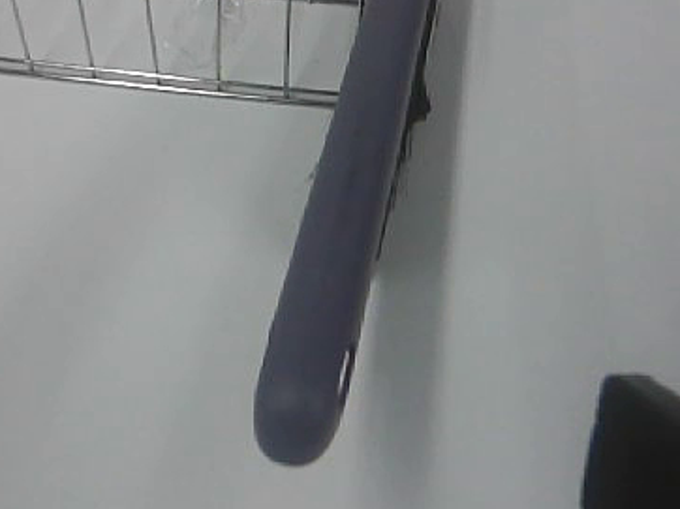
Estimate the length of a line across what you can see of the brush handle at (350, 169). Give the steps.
Actual size ≈ 2.9 cm
Opposite edges: (320, 161), (397, 182)
Size in pixels = √((397 − 320)² + (182 − 161)²) = 80 px
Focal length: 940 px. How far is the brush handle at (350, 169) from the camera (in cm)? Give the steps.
Distance = focal length × actual size / size in pixels = 940 × 2.9 / 80 = 34.1 cm
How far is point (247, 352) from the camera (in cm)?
42.7
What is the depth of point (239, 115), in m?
0.51
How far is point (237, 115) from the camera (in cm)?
51.0
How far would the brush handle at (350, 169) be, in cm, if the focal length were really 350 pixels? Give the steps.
Distance = focal length × actual size / size in pixels = 350 × 2.9 / 80 = 12.7 cm
